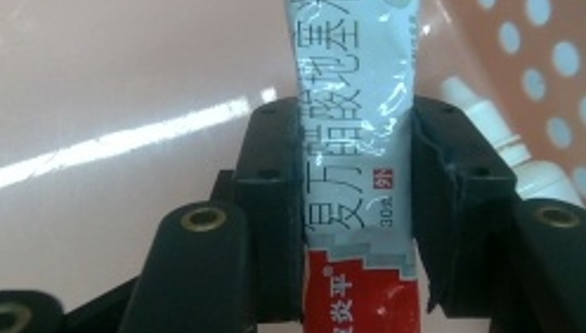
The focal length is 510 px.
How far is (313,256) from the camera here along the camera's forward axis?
3.72 inches

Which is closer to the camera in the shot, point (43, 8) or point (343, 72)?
point (343, 72)

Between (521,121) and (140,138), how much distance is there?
113mm

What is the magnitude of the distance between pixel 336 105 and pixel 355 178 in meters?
0.014

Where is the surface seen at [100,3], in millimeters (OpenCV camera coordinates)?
(-59, -50, 163)

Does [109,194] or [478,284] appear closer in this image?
[478,284]

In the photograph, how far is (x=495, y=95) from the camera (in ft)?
0.514

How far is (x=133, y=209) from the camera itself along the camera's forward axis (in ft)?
0.487

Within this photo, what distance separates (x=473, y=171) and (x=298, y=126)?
3.3 centimetres

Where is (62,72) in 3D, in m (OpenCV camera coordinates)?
(-0.068, -0.028, 0.158)

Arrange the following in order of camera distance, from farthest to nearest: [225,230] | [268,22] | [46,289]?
[268,22] > [46,289] > [225,230]

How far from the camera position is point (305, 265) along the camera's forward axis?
95 millimetres

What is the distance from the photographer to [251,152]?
0.089 metres

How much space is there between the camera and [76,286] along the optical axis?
143 mm

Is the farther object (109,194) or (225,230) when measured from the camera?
(109,194)

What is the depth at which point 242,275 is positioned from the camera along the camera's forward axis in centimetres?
6.7

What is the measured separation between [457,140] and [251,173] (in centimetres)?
3.6

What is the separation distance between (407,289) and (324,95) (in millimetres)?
38

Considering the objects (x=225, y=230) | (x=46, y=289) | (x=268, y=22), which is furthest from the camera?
(x=268, y=22)

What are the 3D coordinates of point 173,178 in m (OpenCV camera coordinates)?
(-0.034, 0.003, 0.151)

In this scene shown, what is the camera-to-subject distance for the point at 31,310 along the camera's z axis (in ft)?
0.213

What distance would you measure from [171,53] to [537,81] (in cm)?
10.7

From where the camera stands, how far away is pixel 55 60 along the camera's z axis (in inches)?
6.23
